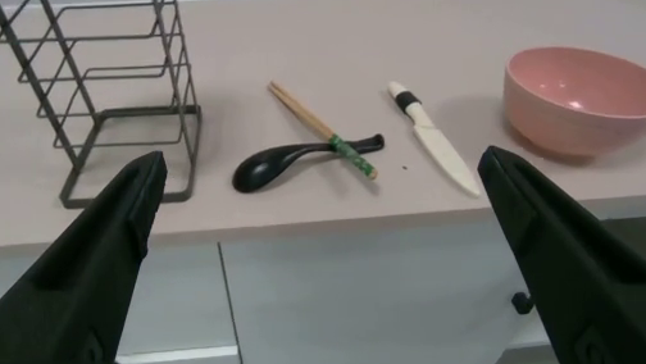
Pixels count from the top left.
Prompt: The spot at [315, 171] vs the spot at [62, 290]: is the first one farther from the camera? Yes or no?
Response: Yes.

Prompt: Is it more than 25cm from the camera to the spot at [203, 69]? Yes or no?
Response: Yes.

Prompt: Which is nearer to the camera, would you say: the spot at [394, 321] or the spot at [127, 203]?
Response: The spot at [127, 203].

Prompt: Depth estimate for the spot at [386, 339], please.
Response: Approximately 56.8cm.

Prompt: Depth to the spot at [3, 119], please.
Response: Approximately 46.8cm.

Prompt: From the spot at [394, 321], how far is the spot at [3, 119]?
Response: Approximately 53.5cm.

